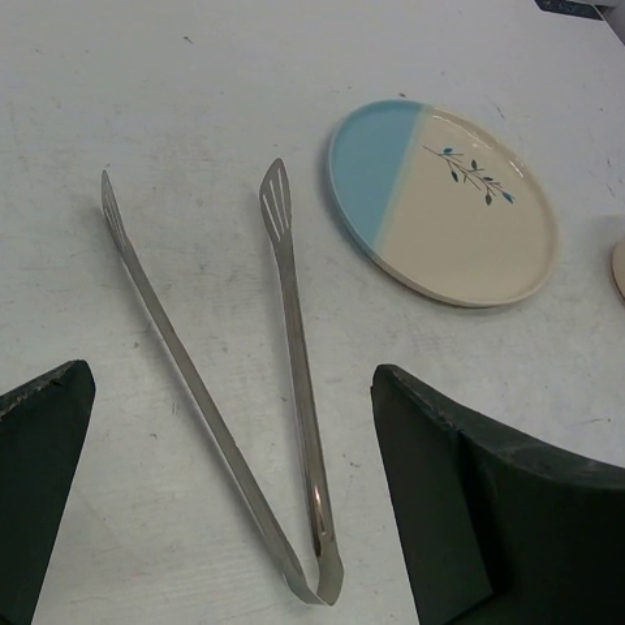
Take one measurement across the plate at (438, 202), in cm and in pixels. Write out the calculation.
Real size ≈ 20.6 cm
Edges: (332, 140), (551, 271)
Size in the image = √((551 - 332)² + (271 - 140)²) = 255 px
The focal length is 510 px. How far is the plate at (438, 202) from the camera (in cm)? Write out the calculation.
Distance from the camera = focal length · real size / size in the image = 510 · 20.6 / 255 = 41.2 cm
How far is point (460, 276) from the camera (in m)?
0.39
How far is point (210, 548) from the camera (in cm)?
26.5
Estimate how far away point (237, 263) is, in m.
0.35
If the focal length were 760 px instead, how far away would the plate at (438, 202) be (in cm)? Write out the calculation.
Distance from the camera = focal length · real size / size in the image = 760 · 20.6 / 255 = 61.4 cm
